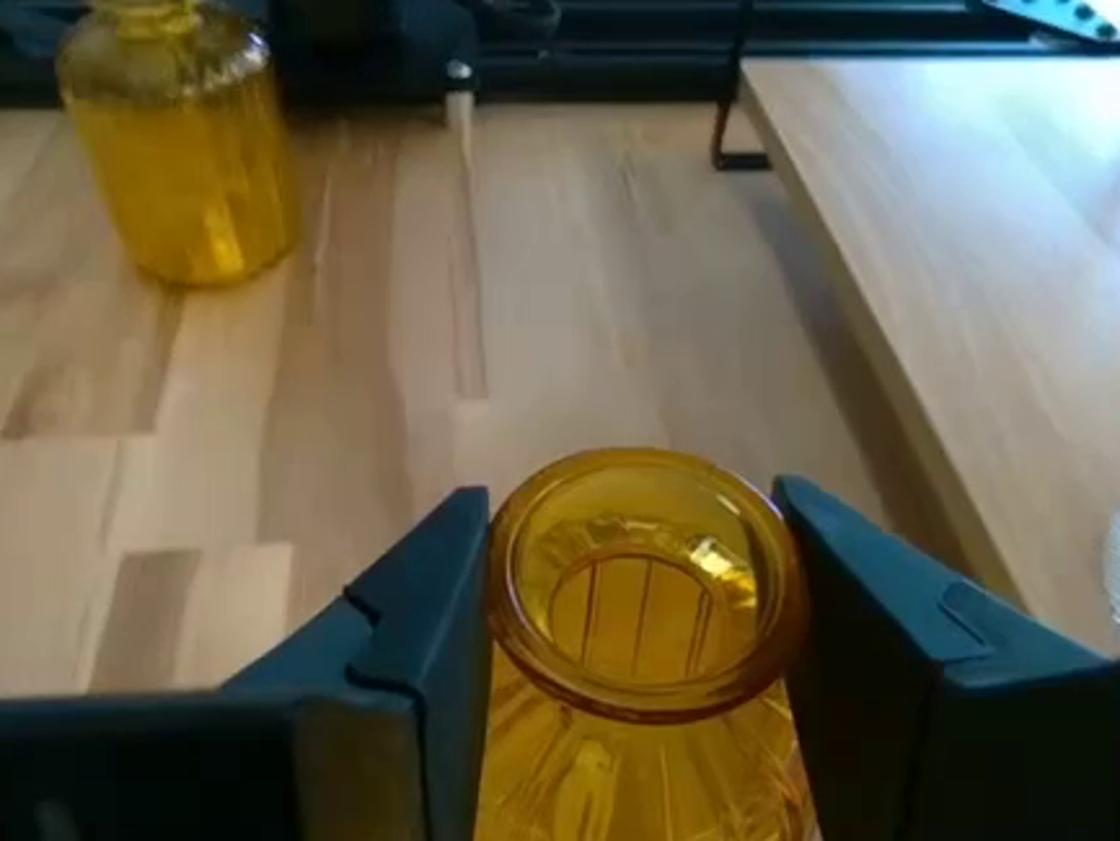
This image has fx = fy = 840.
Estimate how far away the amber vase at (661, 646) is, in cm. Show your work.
True size: about 2.9 cm
Endpoints: (497, 646), (795, 646)
Size in pixels = 795 - 497 = 298 px
Distance from the camera = focal length * true size / size in pixels = 840 * 2.9 / 298 = 8.2 cm
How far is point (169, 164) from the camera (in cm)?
25.6
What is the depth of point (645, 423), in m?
0.26
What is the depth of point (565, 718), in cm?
8.2
